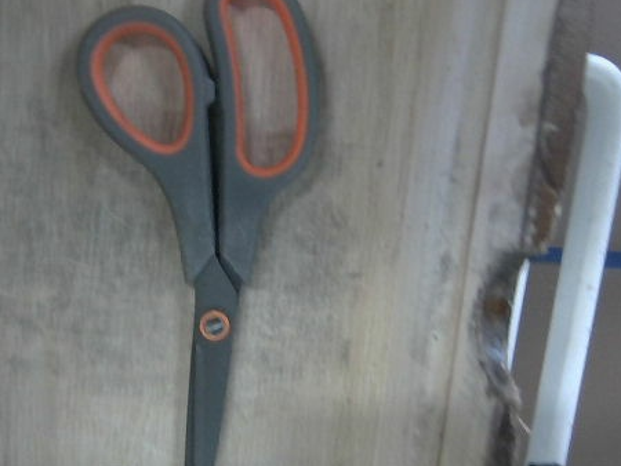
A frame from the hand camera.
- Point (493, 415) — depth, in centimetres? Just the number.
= 14.9
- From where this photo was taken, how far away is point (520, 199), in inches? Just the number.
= 5.7
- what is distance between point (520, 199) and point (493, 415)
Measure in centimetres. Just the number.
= 5.0
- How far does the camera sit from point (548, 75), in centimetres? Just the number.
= 14.0
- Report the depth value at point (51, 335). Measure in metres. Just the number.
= 0.213
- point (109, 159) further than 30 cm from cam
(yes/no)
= no
